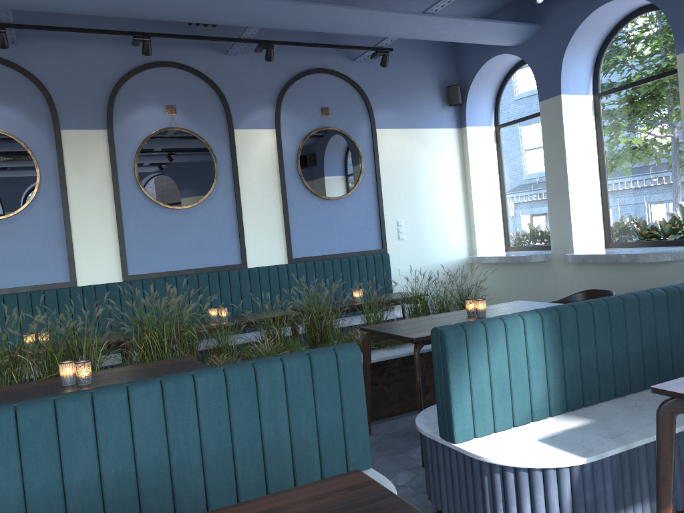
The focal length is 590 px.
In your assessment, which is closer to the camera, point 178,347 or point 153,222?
point 178,347

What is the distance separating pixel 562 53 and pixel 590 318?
425cm

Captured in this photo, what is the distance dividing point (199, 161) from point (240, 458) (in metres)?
4.68

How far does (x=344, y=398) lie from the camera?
2.31 m

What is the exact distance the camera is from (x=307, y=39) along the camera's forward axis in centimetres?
689

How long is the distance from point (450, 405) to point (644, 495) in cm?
86

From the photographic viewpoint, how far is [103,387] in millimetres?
1998

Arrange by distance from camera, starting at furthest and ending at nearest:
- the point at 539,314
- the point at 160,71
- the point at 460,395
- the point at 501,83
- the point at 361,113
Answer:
the point at 501,83 > the point at 361,113 > the point at 160,71 > the point at 539,314 > the point at 460,395

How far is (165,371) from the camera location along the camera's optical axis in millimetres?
3180

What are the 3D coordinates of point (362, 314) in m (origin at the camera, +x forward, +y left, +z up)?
(7.08, -0.24, -0.69)

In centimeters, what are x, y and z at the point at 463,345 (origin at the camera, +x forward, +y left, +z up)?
(256, -52, -38)

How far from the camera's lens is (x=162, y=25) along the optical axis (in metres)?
6.18

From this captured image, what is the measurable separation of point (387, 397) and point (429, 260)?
3.39 metres

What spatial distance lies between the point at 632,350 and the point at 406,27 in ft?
13.2

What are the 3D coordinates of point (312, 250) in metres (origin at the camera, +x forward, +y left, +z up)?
(6.87, 0.34, 0.07)

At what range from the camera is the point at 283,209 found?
670 cm

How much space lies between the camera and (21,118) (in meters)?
5.60

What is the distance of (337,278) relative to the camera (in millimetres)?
6925

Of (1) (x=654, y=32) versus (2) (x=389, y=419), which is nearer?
(2) (x=389, y=419)

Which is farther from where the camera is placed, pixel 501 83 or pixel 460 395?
pixel 501 83

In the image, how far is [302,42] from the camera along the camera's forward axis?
20.6 feet

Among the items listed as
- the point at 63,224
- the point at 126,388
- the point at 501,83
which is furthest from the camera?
the point at 501,83

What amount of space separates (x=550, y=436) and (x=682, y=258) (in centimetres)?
339
